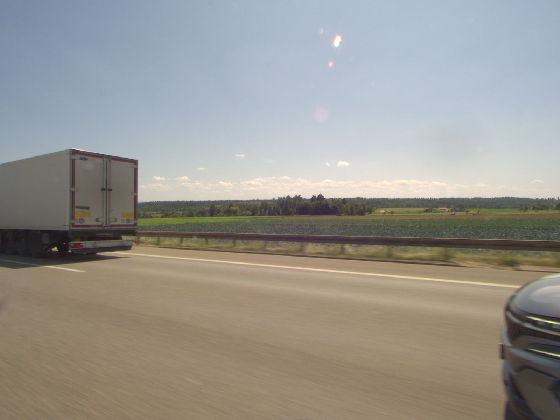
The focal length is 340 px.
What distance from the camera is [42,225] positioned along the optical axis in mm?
14204

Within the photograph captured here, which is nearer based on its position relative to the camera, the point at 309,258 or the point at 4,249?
the point at 309,258

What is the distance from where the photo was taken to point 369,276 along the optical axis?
934cm

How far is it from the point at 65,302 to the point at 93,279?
2848mm

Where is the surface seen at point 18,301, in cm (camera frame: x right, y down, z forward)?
(-501, 169, 692)

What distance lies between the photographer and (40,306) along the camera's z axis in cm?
643

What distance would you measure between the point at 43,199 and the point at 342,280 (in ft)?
40.8

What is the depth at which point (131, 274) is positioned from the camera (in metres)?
10.1

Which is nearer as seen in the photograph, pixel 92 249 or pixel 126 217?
pixel 92 249

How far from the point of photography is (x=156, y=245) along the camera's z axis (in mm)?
21086

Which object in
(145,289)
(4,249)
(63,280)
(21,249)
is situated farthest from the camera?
(4,249)

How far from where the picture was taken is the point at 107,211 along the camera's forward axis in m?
12.9

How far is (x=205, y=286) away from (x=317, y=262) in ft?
17.7

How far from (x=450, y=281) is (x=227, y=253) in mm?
10403

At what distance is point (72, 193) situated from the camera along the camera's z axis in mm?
12962

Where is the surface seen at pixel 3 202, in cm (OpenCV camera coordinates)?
(-1261, -31, 1657)

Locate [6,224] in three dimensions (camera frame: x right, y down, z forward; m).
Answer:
(-12.27, 0.63, 16.28)

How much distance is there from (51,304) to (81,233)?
803cm

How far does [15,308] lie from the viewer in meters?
6.34

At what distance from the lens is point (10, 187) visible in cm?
1619

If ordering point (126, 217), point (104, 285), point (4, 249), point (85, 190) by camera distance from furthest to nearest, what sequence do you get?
point (4, 249)
point (126, 217)
point (85, 190)
point (104, 285)

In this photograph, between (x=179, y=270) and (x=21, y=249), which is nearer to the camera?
(x=179, y=270)

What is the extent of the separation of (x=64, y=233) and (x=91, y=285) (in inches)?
269
